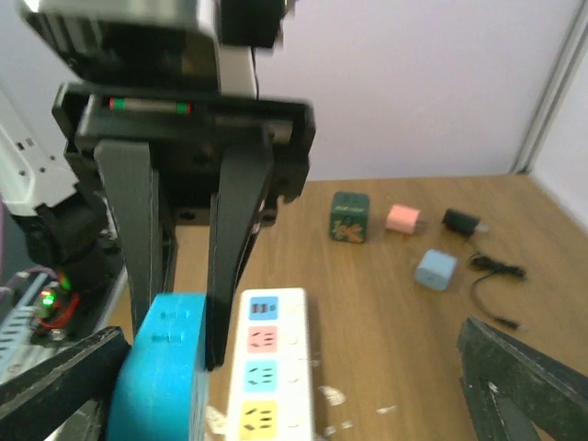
Input: How far off are the gripper fingertips from the cube at (350, 207)?
Output: About 17.5 inches.
